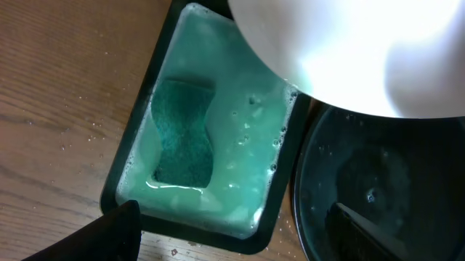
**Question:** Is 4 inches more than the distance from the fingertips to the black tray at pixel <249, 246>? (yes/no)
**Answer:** No.

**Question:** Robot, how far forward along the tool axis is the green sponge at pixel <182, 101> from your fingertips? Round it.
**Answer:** 7 inches.

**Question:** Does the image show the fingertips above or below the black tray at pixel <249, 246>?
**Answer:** The fingertips appear above the black tray at pixel <249, 246> in the image.

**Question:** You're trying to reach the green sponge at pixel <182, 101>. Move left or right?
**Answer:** Left.

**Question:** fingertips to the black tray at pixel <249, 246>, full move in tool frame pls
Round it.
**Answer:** Right by 1 inch / down by 7 inches / forward by 5 inches.

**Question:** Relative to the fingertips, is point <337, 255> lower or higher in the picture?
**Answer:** In the picture, point <337, 255> appears lower than the fingertips.

